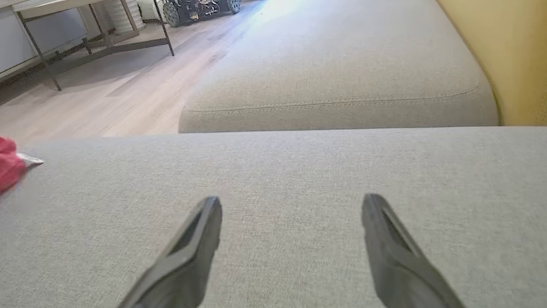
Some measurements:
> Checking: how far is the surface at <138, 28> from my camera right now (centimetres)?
Roughly 332.3 cm.
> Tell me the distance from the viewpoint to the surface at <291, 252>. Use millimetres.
The camera is 249 mm from the surface at <291, 252>.
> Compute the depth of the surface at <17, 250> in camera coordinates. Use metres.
It's 0.317 m away.
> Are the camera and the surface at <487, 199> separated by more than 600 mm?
nope
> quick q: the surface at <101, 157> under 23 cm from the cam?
nope
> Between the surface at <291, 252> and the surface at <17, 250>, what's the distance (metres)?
roughly 0.257 m
